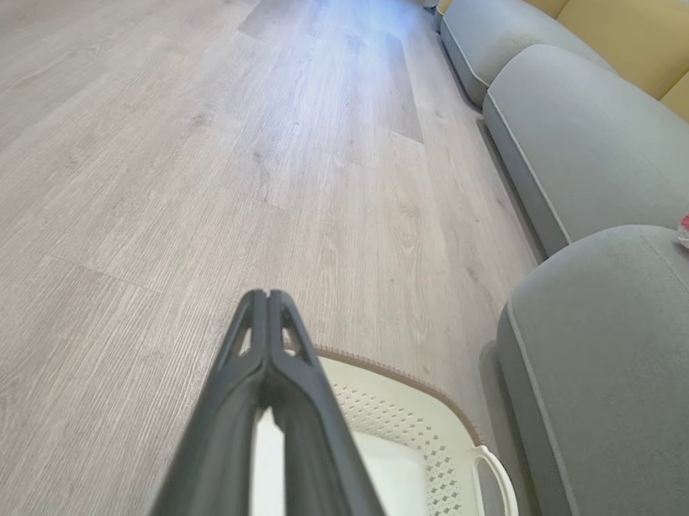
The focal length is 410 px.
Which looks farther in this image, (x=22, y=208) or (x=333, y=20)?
(x=333, y=20)

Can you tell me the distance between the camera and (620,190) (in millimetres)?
970

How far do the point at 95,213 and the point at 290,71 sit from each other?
0.958 metres

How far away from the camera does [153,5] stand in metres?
1.297

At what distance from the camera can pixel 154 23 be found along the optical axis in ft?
3.982

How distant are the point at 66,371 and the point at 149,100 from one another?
2.316 feet

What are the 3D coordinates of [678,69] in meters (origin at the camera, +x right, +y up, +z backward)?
(1.264, 0.721, -1.701)

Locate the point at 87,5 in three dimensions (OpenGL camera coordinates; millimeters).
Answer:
(-781, 781, -1119)

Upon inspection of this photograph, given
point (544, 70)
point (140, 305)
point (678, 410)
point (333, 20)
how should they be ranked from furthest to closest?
point (333, 20), point (544, 70), point (140, 305), point (678, 410)

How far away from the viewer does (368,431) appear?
531 millimetres

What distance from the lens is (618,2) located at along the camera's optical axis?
208.9 cm

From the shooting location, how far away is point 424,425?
52.2 centimetres

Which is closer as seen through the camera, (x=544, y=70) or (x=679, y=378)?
(x=679, y=378)

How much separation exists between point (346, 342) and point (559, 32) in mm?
1891

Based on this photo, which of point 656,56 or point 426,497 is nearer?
point 426,497

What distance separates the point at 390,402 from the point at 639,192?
0.757 meters

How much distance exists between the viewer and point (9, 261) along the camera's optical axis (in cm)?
51.4

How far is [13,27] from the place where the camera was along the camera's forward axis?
0.887 m

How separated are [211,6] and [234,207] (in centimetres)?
116.8

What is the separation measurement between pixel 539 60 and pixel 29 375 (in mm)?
1694

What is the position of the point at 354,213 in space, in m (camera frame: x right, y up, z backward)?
(0.019, 0.105, -0.962)

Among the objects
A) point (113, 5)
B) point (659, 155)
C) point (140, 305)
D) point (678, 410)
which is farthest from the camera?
point (113, 5)

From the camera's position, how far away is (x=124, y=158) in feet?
2.470
